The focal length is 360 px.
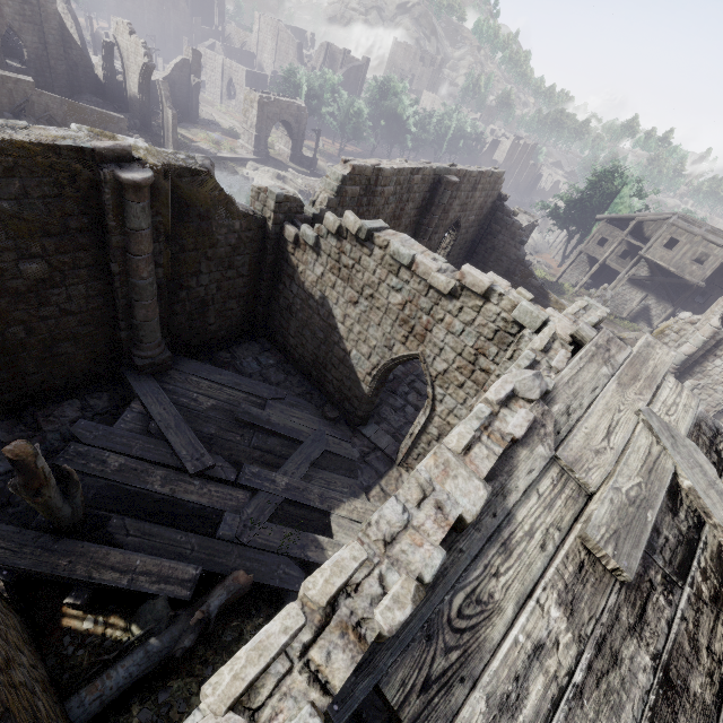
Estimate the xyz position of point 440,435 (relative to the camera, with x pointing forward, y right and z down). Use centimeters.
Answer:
(1073, 233, 220)

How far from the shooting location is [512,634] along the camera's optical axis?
3.67m

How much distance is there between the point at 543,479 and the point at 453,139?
3590 inches

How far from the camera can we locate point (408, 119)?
64.3 meters

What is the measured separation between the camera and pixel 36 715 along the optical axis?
411cm

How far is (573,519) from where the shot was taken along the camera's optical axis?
180 inches

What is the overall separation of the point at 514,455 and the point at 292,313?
10.1 meters

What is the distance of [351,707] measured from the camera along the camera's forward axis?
9.95 ft

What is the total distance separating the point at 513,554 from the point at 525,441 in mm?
1479

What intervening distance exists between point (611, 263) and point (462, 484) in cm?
4141

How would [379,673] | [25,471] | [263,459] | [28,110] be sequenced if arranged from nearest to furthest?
[379,673]
[25,471]
[263,459]
[28,110]

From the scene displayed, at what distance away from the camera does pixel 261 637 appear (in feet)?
8.22

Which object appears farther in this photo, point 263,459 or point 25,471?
point 263,459

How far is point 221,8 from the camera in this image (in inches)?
2901

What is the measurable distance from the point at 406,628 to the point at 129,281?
9.89 m

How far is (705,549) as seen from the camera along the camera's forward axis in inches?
191

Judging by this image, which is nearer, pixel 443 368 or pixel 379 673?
pixel 379 673

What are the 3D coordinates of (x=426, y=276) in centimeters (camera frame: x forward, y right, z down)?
(908, 163, -214)

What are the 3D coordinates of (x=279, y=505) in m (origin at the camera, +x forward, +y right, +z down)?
(9.71, -2.20, 3.87)

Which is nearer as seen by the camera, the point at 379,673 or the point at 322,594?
the point at 322,594

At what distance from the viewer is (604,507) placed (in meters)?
4.55

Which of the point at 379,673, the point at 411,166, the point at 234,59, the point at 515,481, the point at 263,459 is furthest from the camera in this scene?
the point at 234,59

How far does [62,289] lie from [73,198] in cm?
223
